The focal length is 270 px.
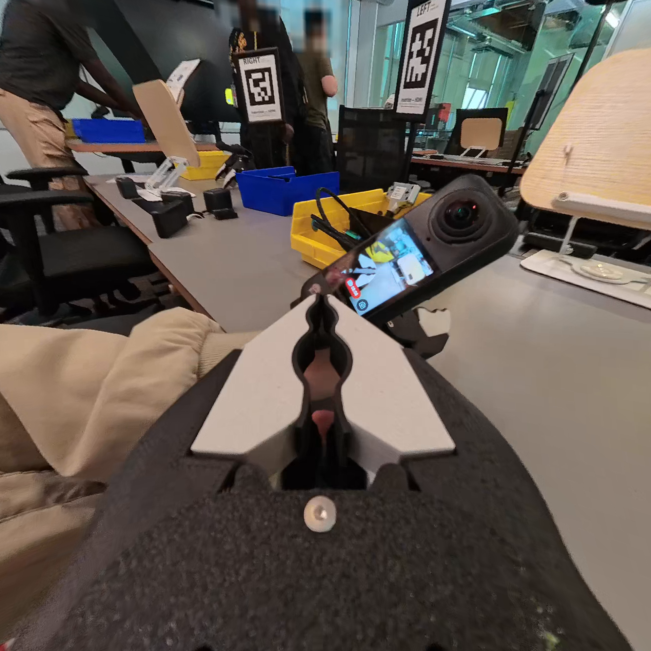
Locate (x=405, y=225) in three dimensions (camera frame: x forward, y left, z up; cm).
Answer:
(13.7, -4.0, 5.0)

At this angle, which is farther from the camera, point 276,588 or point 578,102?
point 578,102

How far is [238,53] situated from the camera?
4.633ft

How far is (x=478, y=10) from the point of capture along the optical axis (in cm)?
466.1

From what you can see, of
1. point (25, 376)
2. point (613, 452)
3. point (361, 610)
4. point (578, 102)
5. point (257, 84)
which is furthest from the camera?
point (257, 84)

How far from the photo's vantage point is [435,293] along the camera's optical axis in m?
0.135

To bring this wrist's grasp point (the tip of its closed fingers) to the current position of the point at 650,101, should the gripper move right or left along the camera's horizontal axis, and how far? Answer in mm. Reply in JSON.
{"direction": "right", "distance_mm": 466}

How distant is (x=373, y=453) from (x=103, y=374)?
202 millimetres

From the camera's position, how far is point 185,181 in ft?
4.318

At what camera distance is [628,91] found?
40.6 centimetres

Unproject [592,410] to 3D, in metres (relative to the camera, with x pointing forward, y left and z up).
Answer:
(0.262, -0.257, -0.081)

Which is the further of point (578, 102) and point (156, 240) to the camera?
point (156, 240)

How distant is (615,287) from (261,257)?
630mm

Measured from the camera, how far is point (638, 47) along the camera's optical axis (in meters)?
3.569

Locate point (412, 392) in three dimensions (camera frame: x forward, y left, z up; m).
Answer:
(0.079, -0.025, -0.019)

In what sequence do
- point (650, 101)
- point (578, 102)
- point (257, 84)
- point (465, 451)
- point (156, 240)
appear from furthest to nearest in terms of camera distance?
point (257, 84) → point (156, 240) → point (578, 102) → point (650, 101) → point (465, 451)

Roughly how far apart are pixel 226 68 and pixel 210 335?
4.057m

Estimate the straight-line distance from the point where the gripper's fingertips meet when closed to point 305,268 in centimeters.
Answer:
36.6

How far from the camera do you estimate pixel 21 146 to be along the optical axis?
1.473 metres

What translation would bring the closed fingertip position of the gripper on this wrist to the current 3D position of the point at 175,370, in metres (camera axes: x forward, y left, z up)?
(0.035, 0.102, -0.046)

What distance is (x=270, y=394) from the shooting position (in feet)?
0.257

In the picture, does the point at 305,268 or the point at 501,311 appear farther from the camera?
the point at 305,268

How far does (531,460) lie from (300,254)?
0.470m

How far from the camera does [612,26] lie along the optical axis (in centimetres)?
379.6

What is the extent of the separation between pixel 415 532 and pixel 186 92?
4045 millimetres

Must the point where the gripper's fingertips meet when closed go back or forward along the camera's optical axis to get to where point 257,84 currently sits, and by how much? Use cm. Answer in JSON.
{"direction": "forward", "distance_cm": 132.0}

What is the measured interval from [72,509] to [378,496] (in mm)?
220
